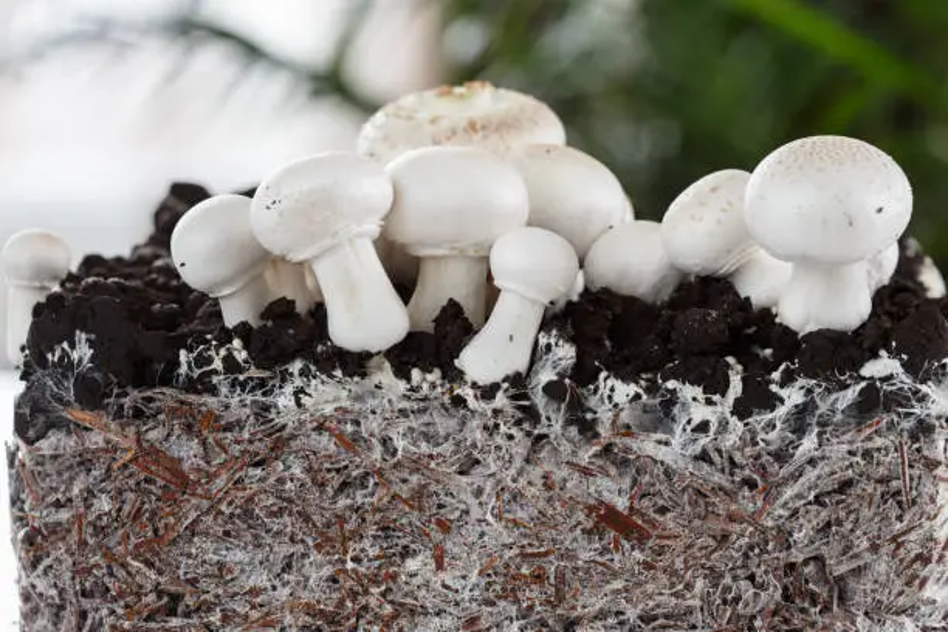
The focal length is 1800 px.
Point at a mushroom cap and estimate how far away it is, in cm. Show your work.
Location: (459, 121)
Edge pixels: (360, 132), (555, 113)
Size in the image = sqrt((555 - 360)^2 + (132 - 113)^2) = 196 px
True size: about 6.4 cm
Distance = focal length * true size / size in the image = 1800 * 6.4 / 196 = 58.8 cm
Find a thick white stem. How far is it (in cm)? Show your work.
Location: (360, 298)
Edge pixels: (338, 245), (381, 350)
Size in the image = sqrt((381 - 338)^2 + (350 - 245)^2) = 113 px
True size: about 3.2 cm
Distance = focal length * true size / size in the image = 1800 * 3.2 / 113 = 51.0 cm
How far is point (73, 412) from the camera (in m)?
0.519
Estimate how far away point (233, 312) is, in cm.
52.6
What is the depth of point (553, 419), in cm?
49.7
